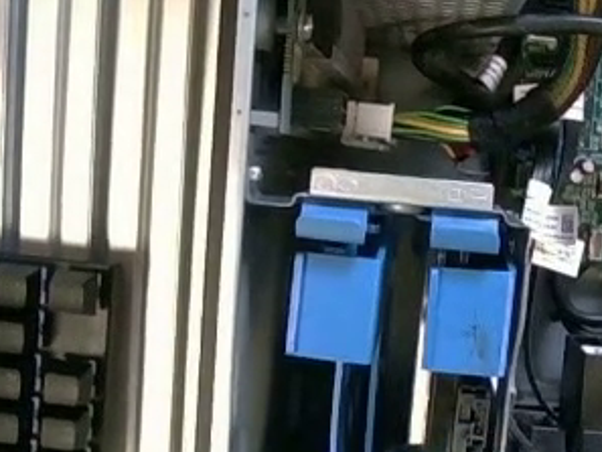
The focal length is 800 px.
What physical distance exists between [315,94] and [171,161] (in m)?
0.162

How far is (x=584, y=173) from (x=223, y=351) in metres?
0.185

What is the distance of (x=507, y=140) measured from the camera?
0.842 feet

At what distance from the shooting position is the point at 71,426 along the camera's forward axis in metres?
0.340

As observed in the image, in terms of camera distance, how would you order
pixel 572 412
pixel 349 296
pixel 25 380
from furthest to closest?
pixel 25 380
pixel 572 412
pixel 349 296

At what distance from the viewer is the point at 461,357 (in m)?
0.192

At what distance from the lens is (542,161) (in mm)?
269

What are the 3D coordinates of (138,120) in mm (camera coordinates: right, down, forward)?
(-70, -46, 365)

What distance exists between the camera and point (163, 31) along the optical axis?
35.9 centimetres

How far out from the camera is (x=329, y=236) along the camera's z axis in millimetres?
190

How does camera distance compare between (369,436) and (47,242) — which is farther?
(47,242)

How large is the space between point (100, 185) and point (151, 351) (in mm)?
78

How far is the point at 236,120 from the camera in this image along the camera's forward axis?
7.17 inches

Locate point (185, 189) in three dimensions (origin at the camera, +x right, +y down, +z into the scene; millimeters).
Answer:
(-50, -16, 361)

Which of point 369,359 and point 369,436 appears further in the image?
point 369,436

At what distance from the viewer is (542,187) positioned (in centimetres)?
26.6

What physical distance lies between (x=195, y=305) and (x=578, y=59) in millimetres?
200

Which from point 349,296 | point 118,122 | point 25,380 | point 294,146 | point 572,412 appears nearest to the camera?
point 349,296

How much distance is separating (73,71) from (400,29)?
0.522 ft

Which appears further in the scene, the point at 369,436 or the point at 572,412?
the point at 572,412

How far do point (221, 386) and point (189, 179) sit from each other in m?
0.184

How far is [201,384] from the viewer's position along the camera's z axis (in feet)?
1.185

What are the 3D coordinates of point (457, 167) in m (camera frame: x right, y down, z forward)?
(0.056, -0.021, 0.281)
